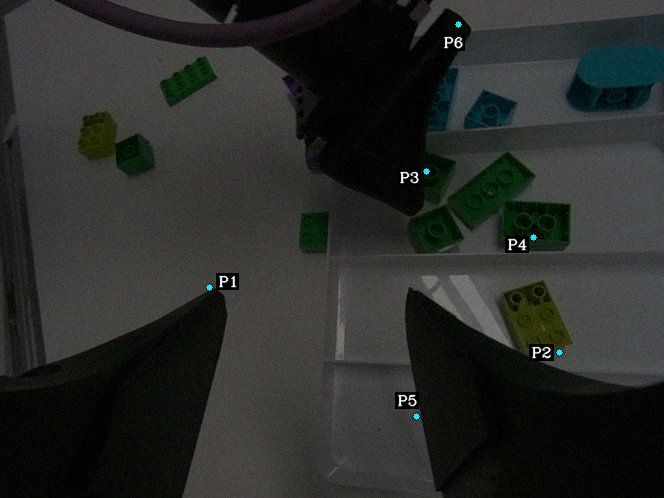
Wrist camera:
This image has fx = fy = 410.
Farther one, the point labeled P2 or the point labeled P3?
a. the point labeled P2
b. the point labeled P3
b
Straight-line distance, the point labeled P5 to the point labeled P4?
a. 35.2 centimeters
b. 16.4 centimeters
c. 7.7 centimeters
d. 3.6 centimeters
b
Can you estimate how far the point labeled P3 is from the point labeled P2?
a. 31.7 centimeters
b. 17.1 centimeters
b
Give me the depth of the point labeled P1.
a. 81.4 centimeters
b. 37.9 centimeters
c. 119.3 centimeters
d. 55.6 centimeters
b
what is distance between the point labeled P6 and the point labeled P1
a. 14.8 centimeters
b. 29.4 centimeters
b
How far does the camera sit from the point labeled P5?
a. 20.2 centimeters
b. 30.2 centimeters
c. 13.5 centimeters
b
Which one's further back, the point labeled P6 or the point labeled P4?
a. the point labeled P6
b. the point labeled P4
b
